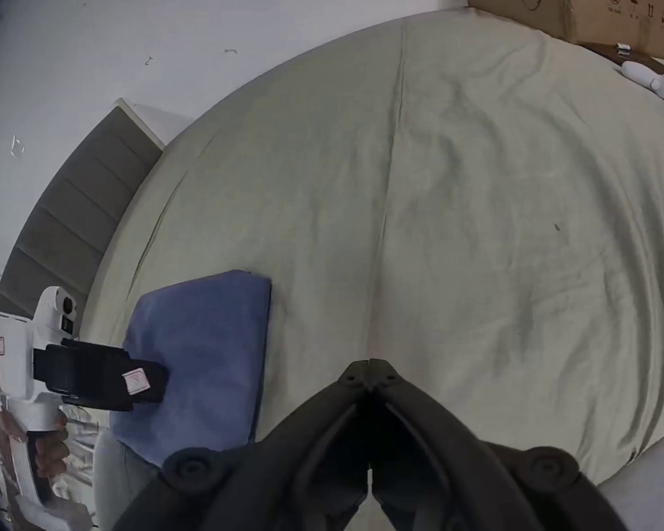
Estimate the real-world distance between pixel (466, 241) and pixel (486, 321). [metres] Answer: My estimate is 0.060 metres.
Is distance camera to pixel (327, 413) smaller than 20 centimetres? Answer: yes
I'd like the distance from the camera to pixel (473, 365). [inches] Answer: Estimated at 5.0 inches.
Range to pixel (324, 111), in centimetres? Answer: Around 35.5 centimetres.
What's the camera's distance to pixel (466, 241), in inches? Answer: 6.4 inches, roughly.
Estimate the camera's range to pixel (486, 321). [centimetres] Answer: About 13.4 centimetres from the camera.
